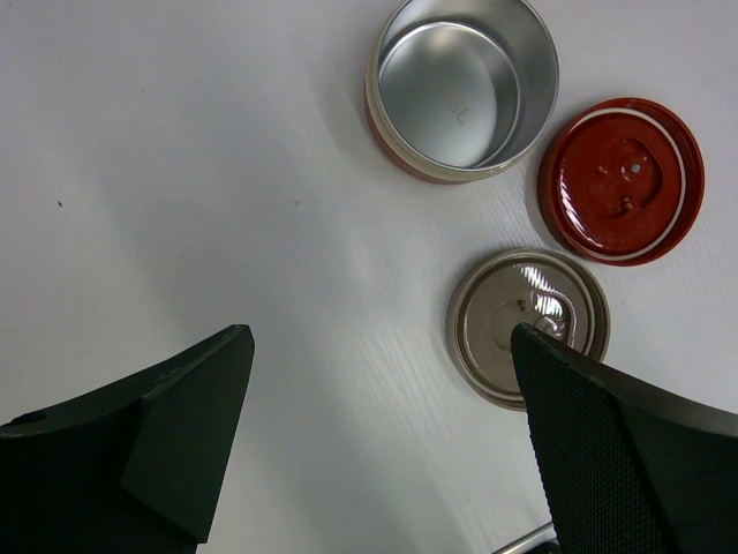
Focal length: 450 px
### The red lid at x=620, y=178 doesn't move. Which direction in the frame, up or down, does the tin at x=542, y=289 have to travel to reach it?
up

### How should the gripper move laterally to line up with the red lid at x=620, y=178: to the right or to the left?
right

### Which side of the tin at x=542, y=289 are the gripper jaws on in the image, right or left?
left

